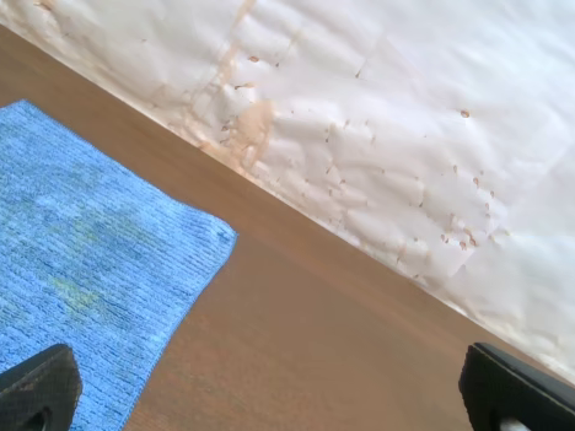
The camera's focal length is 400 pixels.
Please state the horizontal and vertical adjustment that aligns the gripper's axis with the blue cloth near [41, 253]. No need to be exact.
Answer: The gripper should go 19 cm left and 9 cm down.
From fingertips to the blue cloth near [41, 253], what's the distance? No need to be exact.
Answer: Estimated at 28 cm.
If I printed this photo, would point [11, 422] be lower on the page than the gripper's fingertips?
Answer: Yes.
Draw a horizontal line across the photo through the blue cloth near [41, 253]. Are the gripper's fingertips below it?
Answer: Yes.
